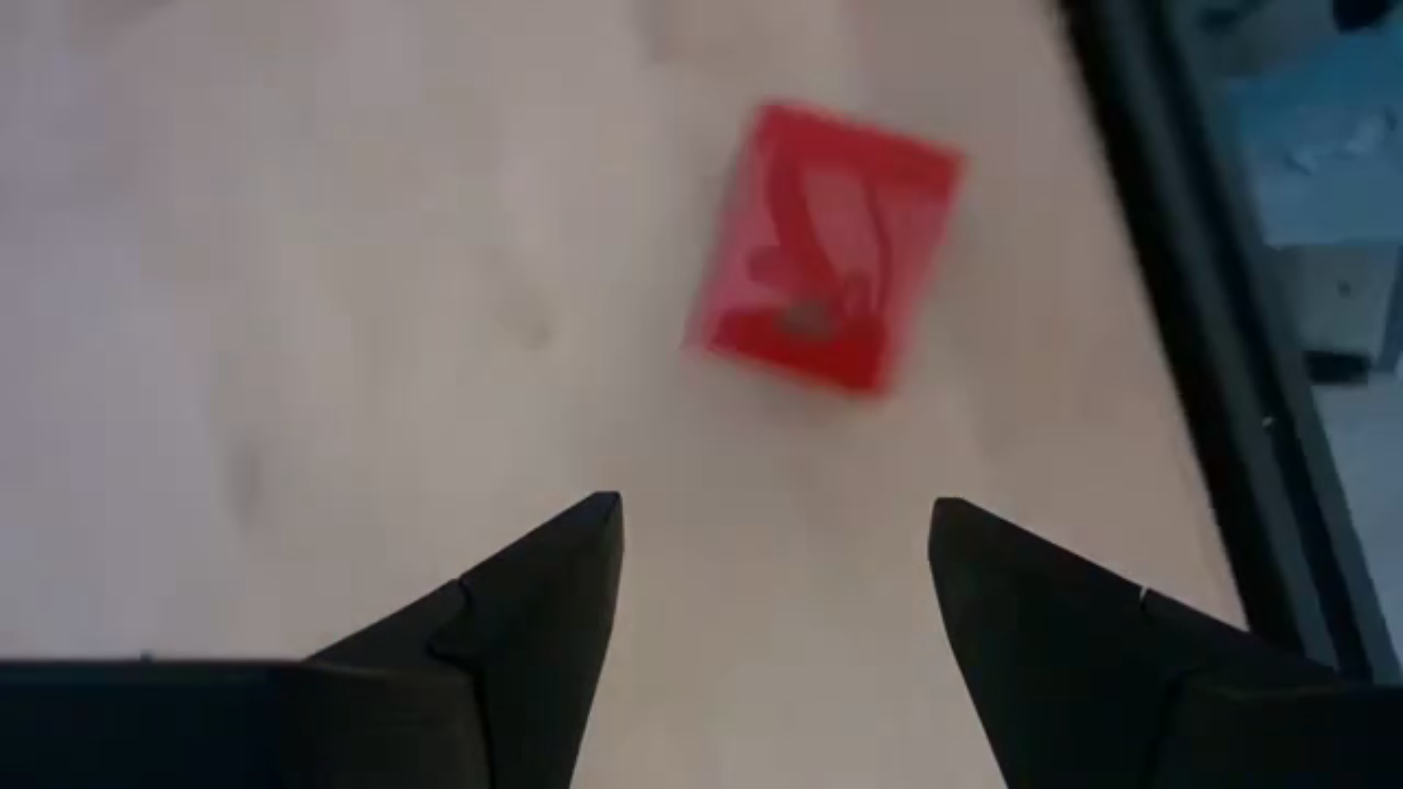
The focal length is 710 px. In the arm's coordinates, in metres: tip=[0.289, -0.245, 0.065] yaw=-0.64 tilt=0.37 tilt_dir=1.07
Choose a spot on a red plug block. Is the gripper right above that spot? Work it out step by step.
Red plug block: pixel (845, 187)
Spot straight below the gripper: (764, 479)
Error right in the picture ≈ 0.017 m
Error up in the picture ≈ 0.065 m
Picture right, in the arm's axes = (cos(yaw), sin(yaw)) = (cos(-0.64), sin(-0.64)) = (0.802, -0.597)
Picture up, in the arm's axes = (-sin(yaw), cos(yaw)) = (0.597, 0.802)
Move = error right × picture right + error up × picture up = 0.017 × (0.802, -0.597) + 0.065 × (0.597, 0.802) = (0.052, 0.042) m
Target = tip + move = (0.289, -0.245) + (0.052, 0.042) = (0.341, -0.203) m
Length of the move = √(0.052² + 0.042²) = 0.067 m
Lined up (within 0.02 m)? 0.067 ≥ 0.02, so no
